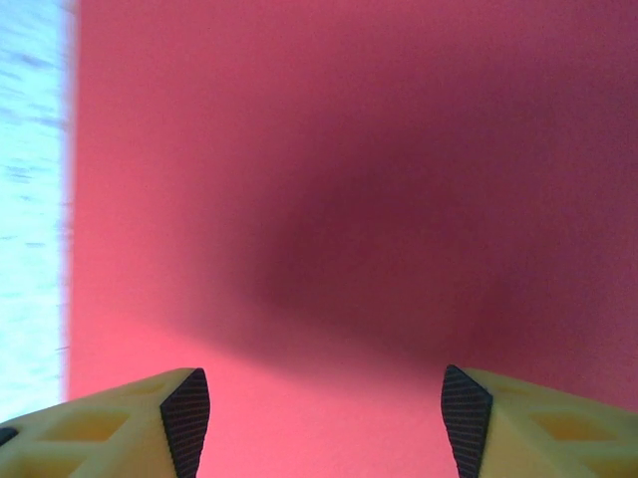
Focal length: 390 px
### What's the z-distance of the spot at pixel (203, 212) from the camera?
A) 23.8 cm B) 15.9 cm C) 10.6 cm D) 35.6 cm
C

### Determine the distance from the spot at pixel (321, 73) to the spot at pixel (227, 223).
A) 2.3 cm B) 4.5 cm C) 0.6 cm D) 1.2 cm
B

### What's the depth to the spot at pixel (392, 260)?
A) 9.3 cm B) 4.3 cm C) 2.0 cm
A

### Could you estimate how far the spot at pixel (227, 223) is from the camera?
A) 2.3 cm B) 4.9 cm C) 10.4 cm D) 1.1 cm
C

